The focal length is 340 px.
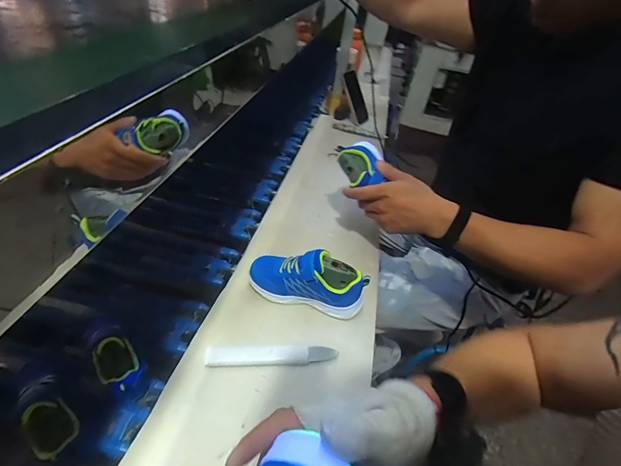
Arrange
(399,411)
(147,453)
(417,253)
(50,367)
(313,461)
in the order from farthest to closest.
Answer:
(417,253), (50,367), (147,453), (399,411), (313,461)

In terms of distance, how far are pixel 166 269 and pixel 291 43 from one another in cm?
83.7

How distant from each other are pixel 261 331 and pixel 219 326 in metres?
0.060

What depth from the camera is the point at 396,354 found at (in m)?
1.080

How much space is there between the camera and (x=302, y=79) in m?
1.205

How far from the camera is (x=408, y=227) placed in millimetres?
538

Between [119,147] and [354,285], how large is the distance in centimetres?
50.0

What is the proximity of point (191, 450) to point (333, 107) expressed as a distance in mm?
1120

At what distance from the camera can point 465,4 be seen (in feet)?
2.115

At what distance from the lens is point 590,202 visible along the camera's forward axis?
1.558ft

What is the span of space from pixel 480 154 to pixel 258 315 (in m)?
0.704

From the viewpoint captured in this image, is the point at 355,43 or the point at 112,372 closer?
the point at 112,372

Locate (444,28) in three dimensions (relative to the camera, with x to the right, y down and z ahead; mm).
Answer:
(288, -438, 723)

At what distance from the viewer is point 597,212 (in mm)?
467

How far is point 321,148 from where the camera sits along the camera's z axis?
3.098 ft

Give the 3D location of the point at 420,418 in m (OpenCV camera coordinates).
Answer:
(0.082, 0.138, 0.252)

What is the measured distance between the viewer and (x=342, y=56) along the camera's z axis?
107.8 cm

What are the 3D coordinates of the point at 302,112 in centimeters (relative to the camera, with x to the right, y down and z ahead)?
(-3.0, -46.8, 131.0)

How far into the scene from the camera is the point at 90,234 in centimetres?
52.2

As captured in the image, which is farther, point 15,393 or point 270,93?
point 270,93

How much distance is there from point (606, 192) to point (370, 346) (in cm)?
38.7

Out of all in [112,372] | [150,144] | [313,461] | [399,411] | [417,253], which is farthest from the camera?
[417,253]

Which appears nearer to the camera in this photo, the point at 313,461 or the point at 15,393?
the point at 313,461
